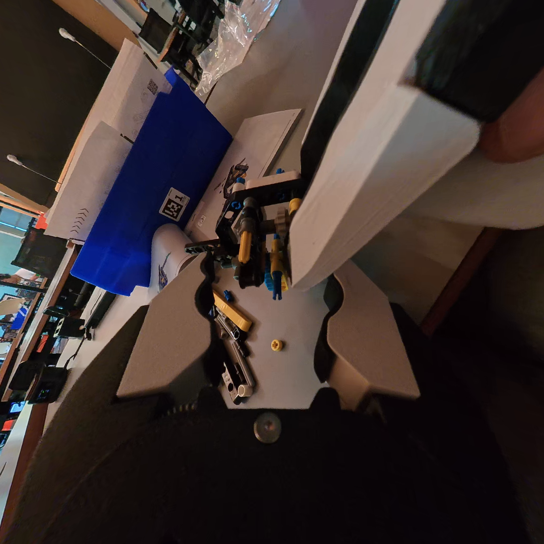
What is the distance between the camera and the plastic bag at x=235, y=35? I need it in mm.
444 millimeters
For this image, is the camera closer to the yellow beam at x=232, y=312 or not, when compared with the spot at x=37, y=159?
Yes
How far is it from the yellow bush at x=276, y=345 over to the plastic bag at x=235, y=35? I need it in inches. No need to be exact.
23 inches
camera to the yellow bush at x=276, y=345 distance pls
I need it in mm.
162 millimeters
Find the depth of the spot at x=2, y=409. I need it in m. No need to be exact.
1.68 meters
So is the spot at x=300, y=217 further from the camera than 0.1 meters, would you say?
No
